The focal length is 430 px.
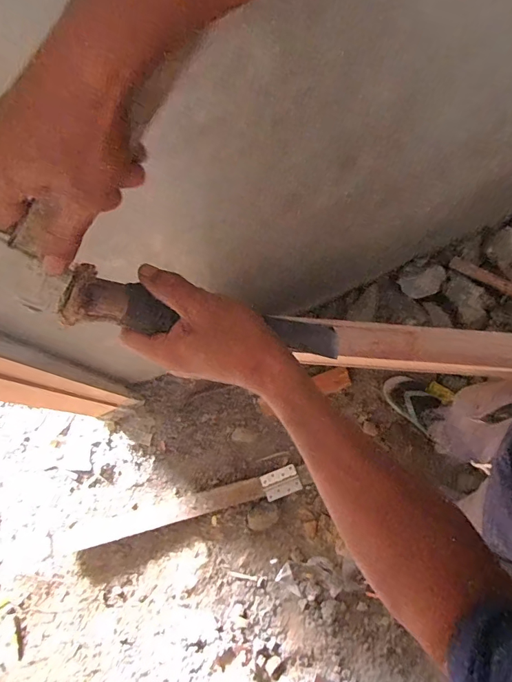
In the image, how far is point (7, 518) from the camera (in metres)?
1.24

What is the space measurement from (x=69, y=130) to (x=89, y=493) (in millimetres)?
1229

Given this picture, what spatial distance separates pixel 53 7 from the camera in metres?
0.31

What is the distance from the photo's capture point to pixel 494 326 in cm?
133.7

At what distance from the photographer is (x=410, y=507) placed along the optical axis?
305mm

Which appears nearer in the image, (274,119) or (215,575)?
(274,119)

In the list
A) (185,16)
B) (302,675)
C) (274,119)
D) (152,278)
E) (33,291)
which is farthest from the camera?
(302,675)

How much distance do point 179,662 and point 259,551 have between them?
13.08 inches

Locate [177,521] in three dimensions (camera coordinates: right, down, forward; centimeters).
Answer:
(-21.9, 50.3, 119.6)

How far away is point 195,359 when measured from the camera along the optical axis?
12.96 inches

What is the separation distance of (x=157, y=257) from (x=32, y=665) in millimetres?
1183

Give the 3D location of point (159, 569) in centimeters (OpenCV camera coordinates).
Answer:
(-26.9, 63.7, 119.5)

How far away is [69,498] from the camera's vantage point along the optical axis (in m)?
1.25

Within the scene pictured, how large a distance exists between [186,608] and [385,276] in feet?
3.63

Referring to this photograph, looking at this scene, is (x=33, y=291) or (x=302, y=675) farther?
(x=302, y=675)

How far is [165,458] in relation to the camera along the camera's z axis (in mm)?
1258

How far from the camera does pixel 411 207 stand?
1.37 m

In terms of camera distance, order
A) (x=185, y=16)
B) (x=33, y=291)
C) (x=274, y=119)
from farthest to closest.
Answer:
1. (x=274, y=119)
2. (x=33, y=291)
3. (x=185, y=16)

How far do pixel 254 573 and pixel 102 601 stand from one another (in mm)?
420

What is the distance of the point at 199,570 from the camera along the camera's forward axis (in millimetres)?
1190

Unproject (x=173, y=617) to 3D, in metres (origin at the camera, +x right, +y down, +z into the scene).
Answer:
(-0.222, 0.740, 1.151)

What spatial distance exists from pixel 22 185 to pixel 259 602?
1232mm

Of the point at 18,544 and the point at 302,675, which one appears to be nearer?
the point at 302,675
